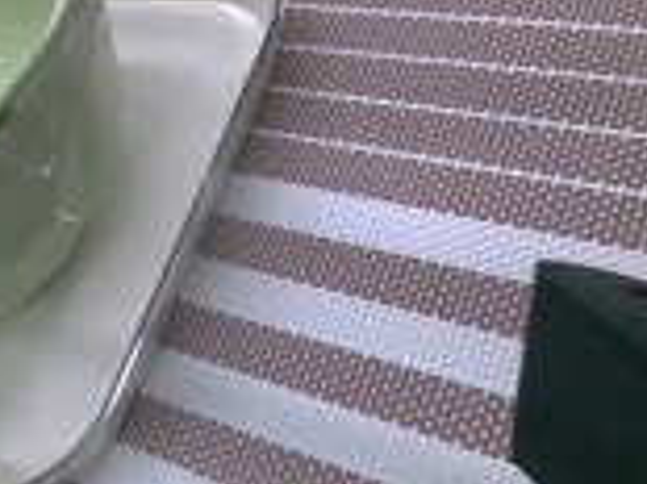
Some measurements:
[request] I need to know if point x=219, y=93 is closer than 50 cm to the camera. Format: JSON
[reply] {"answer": true}
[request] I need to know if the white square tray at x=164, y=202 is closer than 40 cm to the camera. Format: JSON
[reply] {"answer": true}
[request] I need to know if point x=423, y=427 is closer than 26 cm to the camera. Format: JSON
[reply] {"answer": true}
